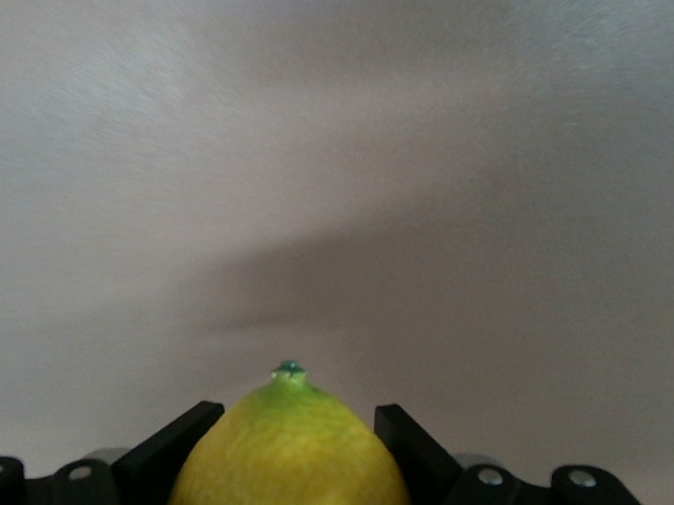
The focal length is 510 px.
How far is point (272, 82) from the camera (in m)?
0.18
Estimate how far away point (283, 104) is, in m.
0.18
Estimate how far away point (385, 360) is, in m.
0.22
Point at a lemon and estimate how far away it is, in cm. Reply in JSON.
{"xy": [287, 469], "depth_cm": 10.3}
